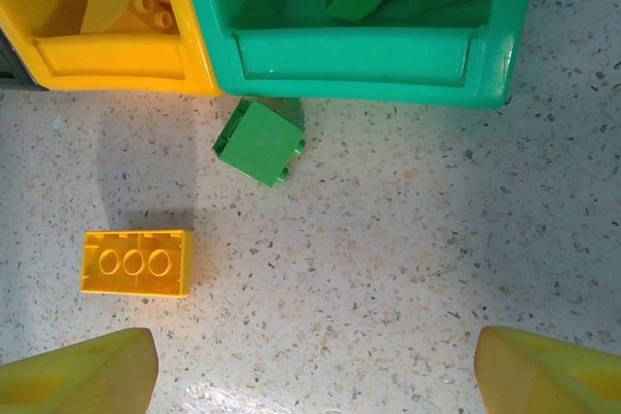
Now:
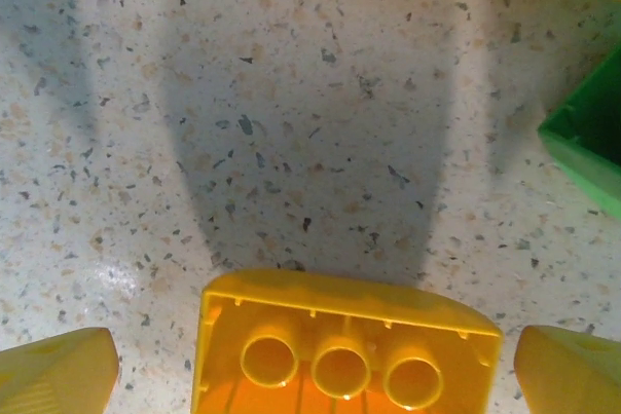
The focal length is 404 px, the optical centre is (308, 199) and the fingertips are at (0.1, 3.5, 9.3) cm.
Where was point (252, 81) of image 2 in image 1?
[126, 158]
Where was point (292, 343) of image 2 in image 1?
[117, 252]
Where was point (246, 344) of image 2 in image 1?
[101, 255]
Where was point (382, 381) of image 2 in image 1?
[148, 264]
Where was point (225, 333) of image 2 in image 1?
[96, 253]
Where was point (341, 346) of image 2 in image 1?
[133, 250]
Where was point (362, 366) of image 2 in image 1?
[140, 258]
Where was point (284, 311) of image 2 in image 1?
[114, 238]
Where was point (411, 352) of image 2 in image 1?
[159, 248]
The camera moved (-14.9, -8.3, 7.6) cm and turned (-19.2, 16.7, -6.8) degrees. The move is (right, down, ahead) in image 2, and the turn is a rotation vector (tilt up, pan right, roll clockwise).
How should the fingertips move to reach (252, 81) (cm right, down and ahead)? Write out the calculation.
Same point in image 1: (126, 158)
Lens distortion: small
With the camera's turn undone = (126, 158) rotated by (19.2, -16.7, 6.8) degrees = (-62, -56)
Parallax in x = -62 - 252 = -314 px
Pixels from centre = -62 - 308 = -370 px
Depth = (focal length × move right - pixels from centre × move ahead) / parallax = (404 × (-14.9) - (-370) × 7.6) / (-314) = (-6019.6 - (-2812)) / (-314) = -3207.6 / (-314) = 10.2 cm
Right of the camera = (x - centre x) × depth / focal length = (252 - 308) × 10.2 / 404 = -1.4 cm
Down from the camera = (y - centre y) × depth / focal length = (81 - 199) × 10.2 / 404 = -3.0 cm
Offset = (right, down, depth) - fingertips = (-1.4, -3.0, 10.2) - (0.1, 3.5, 9.3) = (-1.5, -6.5, 0.9) cm
Between the fingers? no
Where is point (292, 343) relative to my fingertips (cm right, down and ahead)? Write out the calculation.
Same point in image 1: (117, 252)
Lens distortion: small
With the camera's turn undone = (117, 252) rotated by (19.2, -16.7, 6.8) degrees = (-62, 74)
Parallax in x = -62 - 292 = -354 px
Pixels from centre = -62 - 308 = -370 px
Depth = (focal length × move right - pixels from centre × move ahead) / parallax = (404 × (-14.9) - (-370) × 7.6) / (-354) = (-6019.6 - (-2812)) / (-354) = -3207.6 / (-354) = 9.1 cm
Right of the camera = (x - centre x) × depth / focal length = (292 - 308) × 9.1 / 404 = -0.4 cm
Down from the camera = (y - centre y) × depth / focal length = (343 - 199) × 9.1 / 404 = 3.2 cm
Offset = (right, down, depth) - fingertips = (-0.4, 3.2, 9.1) - (0.1, 3.5, 9.3) = (-0.5, -0.3, -0.2) cm
Between the fingers? yes
